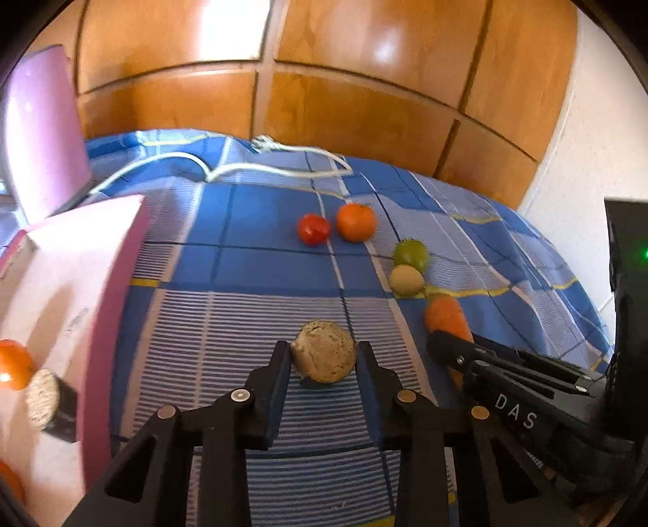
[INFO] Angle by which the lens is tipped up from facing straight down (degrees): 51°
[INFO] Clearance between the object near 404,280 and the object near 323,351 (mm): 84 mm
